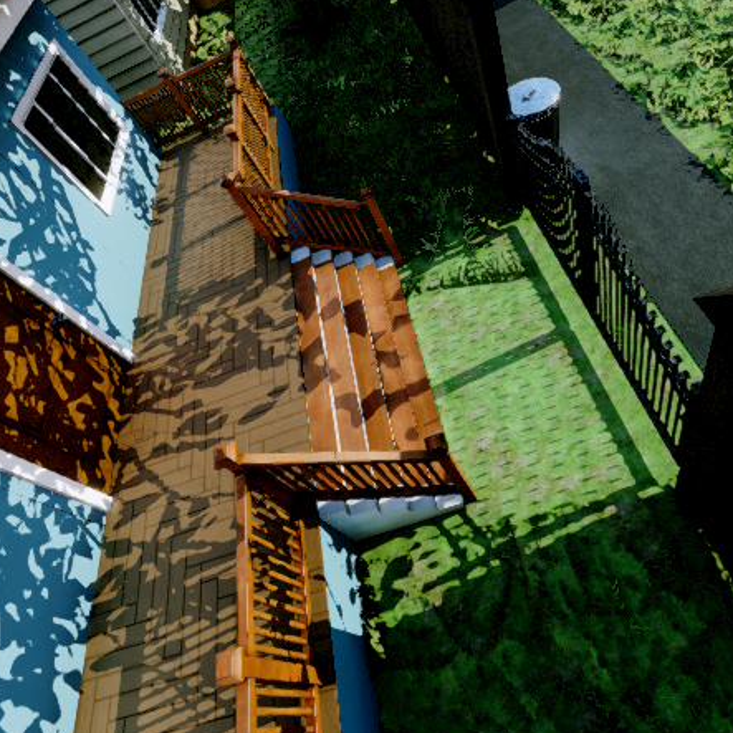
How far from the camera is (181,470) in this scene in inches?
191

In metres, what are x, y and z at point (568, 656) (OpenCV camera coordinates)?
(1.39, 1.96, 3.89)

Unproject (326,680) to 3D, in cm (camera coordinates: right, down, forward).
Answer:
(-25, 196, 362)

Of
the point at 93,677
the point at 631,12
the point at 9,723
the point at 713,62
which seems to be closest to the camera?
the point at 9,723

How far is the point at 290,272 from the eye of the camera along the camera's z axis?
5653 mm

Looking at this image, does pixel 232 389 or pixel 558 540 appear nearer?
pixel 558 540

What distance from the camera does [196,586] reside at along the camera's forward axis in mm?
4264

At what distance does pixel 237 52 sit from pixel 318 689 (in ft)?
24.1

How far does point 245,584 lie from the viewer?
310 cm

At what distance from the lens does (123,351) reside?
18.8ft

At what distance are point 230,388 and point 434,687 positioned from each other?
294 cm

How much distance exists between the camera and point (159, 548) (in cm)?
455

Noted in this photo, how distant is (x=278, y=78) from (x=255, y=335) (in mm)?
6854

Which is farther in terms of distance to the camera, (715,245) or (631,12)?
(631,12)

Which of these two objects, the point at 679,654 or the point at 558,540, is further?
the point at 558,540

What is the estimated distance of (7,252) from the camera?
4666mm

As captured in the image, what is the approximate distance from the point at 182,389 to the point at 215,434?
2.43 ft

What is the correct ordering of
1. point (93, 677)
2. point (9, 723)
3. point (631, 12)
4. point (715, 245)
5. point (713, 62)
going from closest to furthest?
point (9, 723)
point (93, 677)
point (715, 245)
point (713, 62)
point (631, 12)

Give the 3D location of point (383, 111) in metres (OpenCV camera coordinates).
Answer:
(0.26, -4.05, 7.95)

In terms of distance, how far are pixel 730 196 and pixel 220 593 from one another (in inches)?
235

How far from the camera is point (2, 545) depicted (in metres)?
3.92

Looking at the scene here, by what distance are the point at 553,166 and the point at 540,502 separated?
2.74 metres

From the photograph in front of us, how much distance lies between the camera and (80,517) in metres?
4.64
